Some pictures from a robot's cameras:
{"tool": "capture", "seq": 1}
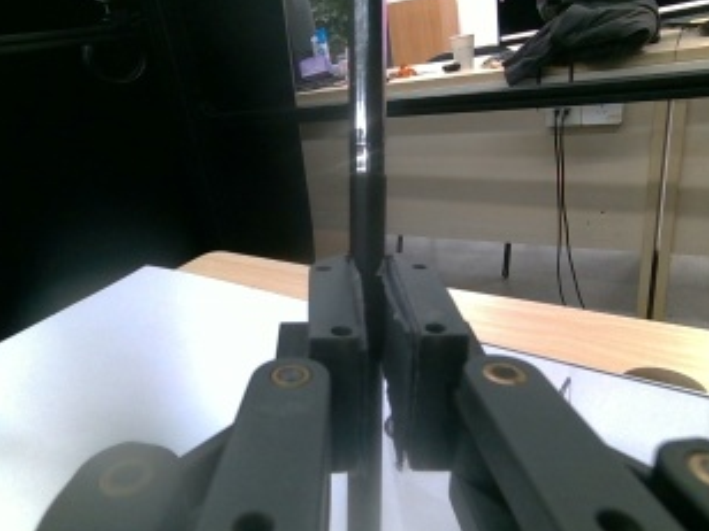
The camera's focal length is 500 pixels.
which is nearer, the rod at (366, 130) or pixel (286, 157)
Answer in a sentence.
Out of the rod at (366, 130) and pixel (286, 157), closest to the camera is the rod at (366, 130).
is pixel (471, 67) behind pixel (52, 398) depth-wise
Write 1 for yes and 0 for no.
1
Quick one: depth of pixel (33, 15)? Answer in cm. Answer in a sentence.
From where the picture was taken, pixel (33, 15) is about 119 cm away.
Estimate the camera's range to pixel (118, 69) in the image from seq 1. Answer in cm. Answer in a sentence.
Pixel (118, 69) in the image from seq 1 is at a depth of 139 cm.
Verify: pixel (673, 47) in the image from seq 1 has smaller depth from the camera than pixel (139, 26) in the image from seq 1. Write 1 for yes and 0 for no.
1
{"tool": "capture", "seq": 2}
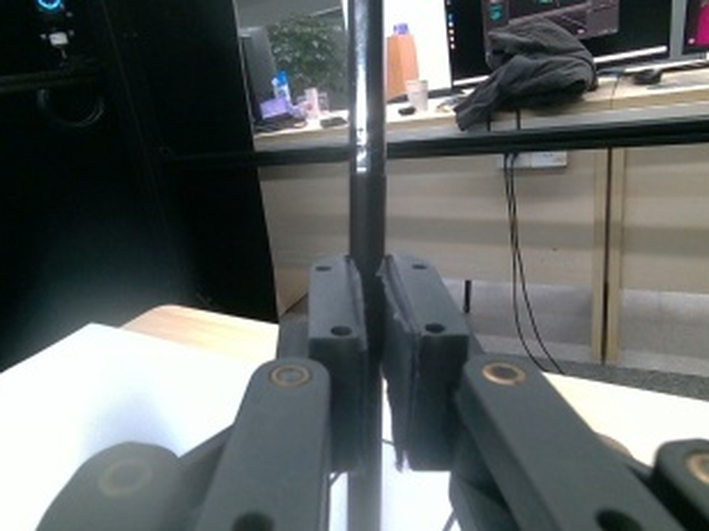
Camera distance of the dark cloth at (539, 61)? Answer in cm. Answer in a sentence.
From where the picture was taken, the dark cloth at (539, 61) is about 116 cm away.
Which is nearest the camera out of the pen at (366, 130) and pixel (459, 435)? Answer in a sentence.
When the pen at (366, 130) and pixel (459, 435) are compared by distance to the camera, the closer is pixel (459, 435).
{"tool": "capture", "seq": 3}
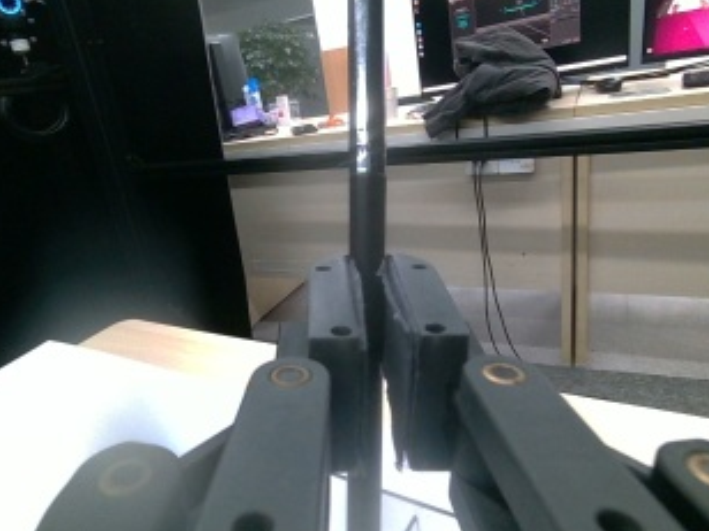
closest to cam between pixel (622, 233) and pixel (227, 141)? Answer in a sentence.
Of pixel (227, 141) and pixel (622, 233), the one nearer the lens is pixel (622, 233).
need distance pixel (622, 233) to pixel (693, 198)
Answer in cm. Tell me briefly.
Pixel (622, 233) and pixel (693, 198) are 16 cm apart.
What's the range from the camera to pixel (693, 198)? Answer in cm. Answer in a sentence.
From where the picture was taken, pixel (693, 198) is about 119 cm away.
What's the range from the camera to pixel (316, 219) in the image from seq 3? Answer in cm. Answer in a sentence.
The distance between the camera and pixel (316, 219) in the image from seq 3 comes out to 164 cm.
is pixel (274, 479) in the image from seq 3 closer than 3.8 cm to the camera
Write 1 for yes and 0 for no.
0
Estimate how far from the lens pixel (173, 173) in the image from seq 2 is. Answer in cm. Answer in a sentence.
The z-distance from the camera to pixel (173, 173) in the image from seq 2 is 147 cm.
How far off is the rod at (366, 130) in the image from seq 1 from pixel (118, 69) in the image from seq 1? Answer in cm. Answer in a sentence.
The distance from pixel (118, 69) in the image from seq 1 to the rod at (366, 130) in the image from seq 1 is 155 cm.
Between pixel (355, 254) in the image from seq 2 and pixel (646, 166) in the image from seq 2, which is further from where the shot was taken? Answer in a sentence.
When pixel (646, 166) in the image from seq 2 and pixel (355, 254) in the image from seq 2 are compared by camera distance, the farther is pixel (646, 166) in the image from seq 2.
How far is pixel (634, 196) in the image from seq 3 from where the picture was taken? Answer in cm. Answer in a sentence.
Looking through the camera, pixel (634, 196) in the image from seq 3 is about 124 cm away.
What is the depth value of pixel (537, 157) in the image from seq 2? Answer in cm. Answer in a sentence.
From where the picture was taken, pixel (537, 157) in the image from seq 2 is about 129 cm away.
